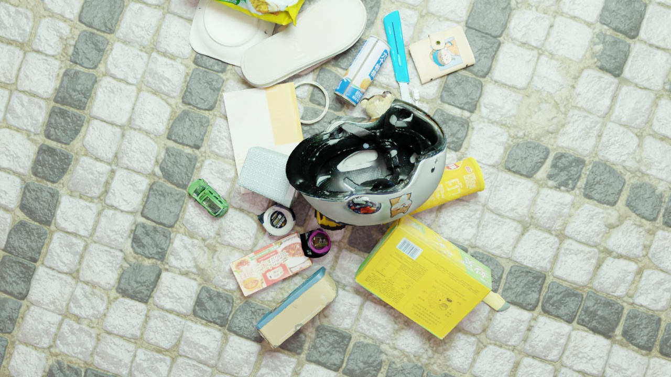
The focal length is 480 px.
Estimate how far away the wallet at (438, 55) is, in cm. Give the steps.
Opposite edges: (414, 64), (468, 43)
True span across the line of sight ≈ 11.6 cm
Span in the image = √((468 - 414)² + (64 - 43)²) = 58 px
Depth = focal length · true span / span in the image = 480 · 11.6 / 58 = 96.0 cm
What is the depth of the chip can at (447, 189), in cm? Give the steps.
Opposite edges: (409, 213), (484, 188)
True span across the line of sight ≈ 15.6 cm
Span in the image = √((484 - 409)² + (213 - 188)²) = 79 px
Depth = focal length · true span / span in the image = 480 · 15.6 / 79 = 94.8 cm
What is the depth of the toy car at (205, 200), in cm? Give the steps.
Opposite edges: (191, 183), (224, 214)
True span across the line of sight ≈ 9.2 cm
Span in the image = √((224 - 191)² + (214 - 183)²) = 45 px
Depth = focal length · true span / span in the image = 480 · 9.2 / 45 = 98.1 cm
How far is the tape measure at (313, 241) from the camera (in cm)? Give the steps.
Opposite edges: (301, 243), (330, 243)
True span across the line of sight ≈ 5.9 cm
Span in the image = 330 - 301 = 29 px
Depth = focal length · true span / span in the image = 480 · 5.9 / 29 = 97.7 cm
